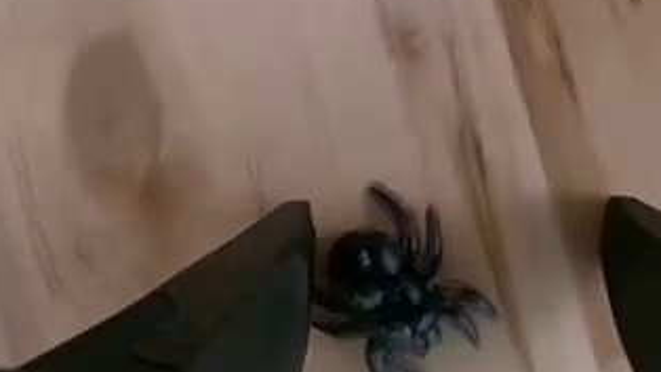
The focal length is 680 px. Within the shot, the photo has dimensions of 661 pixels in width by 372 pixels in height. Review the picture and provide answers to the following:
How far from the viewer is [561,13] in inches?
3.99

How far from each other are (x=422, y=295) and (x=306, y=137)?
0.101ft

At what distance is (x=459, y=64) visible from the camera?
0.105 metres

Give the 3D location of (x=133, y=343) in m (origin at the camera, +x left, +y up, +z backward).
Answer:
(0.018, -0.014, -0.066)

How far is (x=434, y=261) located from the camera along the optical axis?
0.356 feet

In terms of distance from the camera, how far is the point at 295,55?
0.108 meters

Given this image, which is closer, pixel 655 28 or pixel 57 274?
pixel 655 28

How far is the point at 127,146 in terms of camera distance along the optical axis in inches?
4.51

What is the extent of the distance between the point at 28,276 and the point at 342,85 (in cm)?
6.1

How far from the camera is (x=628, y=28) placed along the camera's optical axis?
100 millimetres

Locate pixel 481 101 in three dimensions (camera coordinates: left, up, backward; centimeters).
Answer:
(-2.4, 1.3, -10.5)

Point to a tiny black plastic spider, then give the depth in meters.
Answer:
(392, 288), 0.108 meters

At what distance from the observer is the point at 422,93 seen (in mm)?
106

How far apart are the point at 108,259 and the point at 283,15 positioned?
1.94 inches

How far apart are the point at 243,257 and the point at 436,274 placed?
3.8 centimetres

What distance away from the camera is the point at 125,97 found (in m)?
0.113
